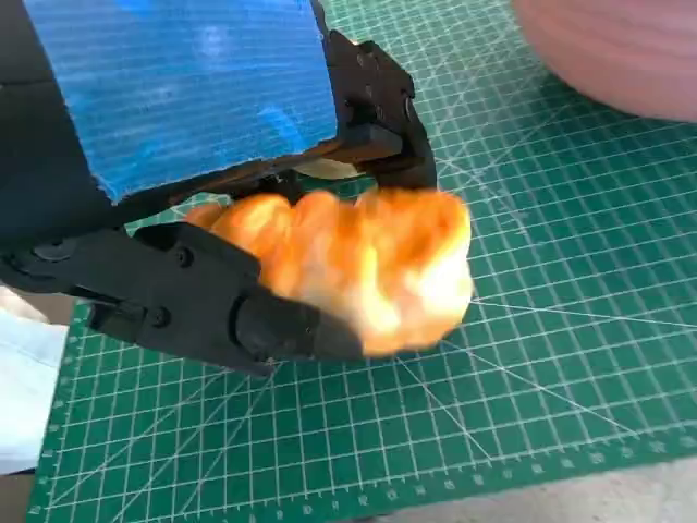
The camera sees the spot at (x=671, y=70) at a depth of 156 mm.
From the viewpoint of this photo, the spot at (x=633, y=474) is 134 mm away.
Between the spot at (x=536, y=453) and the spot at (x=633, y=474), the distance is 29 mm.
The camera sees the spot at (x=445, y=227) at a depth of 132 mm.
